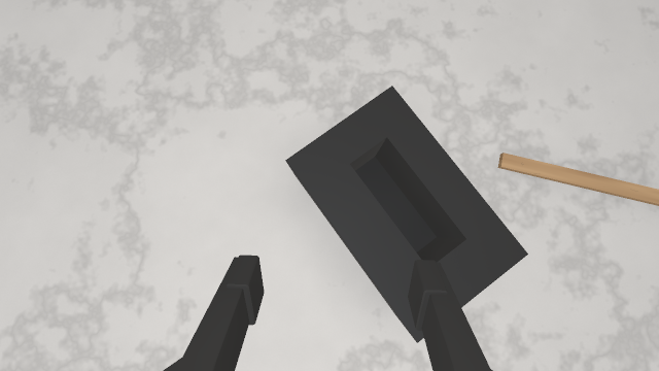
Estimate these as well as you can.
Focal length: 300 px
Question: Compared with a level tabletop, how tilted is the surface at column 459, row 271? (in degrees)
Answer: ~0°

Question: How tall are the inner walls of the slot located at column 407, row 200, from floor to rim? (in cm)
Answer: ~4.3 cm

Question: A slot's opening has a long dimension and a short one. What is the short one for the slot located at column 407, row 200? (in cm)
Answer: ~2.5 cm

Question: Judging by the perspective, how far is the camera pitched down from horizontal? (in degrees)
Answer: ~82°

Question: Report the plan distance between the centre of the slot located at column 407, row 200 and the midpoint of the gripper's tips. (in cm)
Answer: ~5.2 cm

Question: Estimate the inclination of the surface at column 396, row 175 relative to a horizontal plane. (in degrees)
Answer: ~89°

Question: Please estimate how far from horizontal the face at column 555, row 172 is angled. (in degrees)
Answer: ~1°

